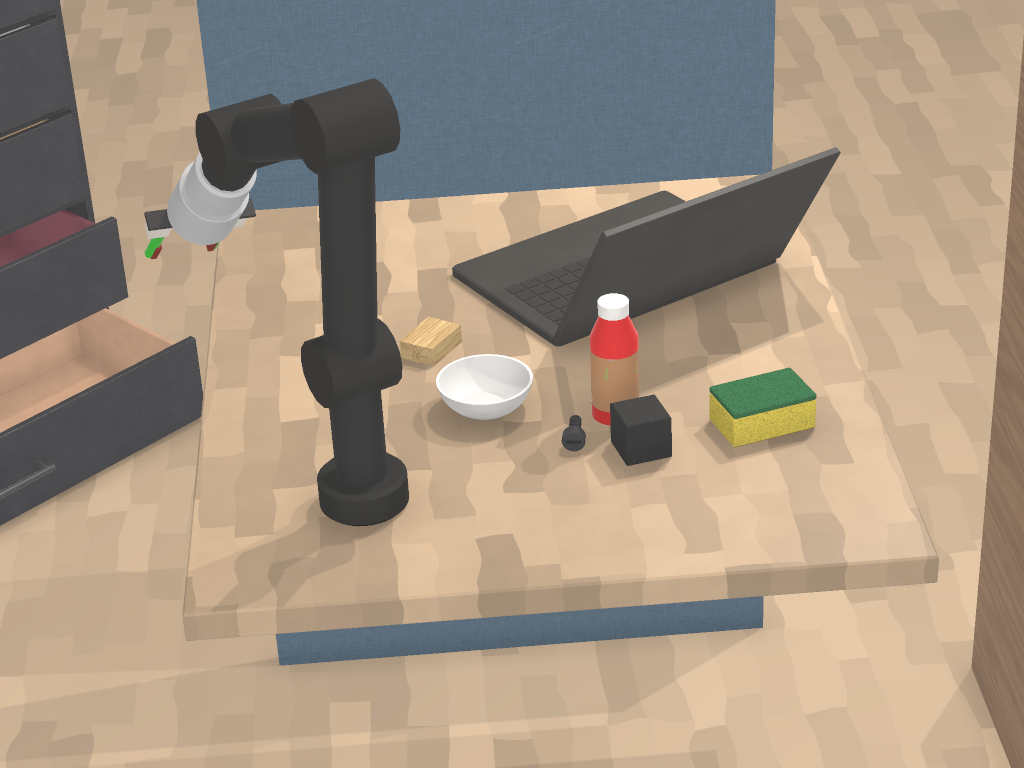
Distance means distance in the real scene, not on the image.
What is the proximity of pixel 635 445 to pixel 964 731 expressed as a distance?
3.467 feet

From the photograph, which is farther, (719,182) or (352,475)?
(719,182)

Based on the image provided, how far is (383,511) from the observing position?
202.1 cm

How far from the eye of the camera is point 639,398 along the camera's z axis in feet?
6.92

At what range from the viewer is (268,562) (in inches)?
78.17

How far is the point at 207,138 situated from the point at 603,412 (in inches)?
18.33

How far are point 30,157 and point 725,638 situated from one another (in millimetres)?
1362

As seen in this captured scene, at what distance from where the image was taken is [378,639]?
3101 millimetres

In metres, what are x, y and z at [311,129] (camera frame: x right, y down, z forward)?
(-0.164, -0.209, 1.806)

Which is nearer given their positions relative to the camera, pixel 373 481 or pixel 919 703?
pixel 373 481

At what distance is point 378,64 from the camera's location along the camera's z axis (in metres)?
2.65

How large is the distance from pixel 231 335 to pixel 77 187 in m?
1.38

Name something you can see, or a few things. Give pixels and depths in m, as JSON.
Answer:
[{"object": "bolt", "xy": [574, 435], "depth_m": 2.108}, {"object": "cube", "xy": [641, 430], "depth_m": 2.076}]

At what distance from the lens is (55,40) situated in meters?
3.50

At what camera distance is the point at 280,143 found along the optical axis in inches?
74.90

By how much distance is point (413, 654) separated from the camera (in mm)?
3119

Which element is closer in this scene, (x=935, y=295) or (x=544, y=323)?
(x=544, y=323)

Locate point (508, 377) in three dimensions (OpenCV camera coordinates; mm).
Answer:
(-4, -7, 2210)
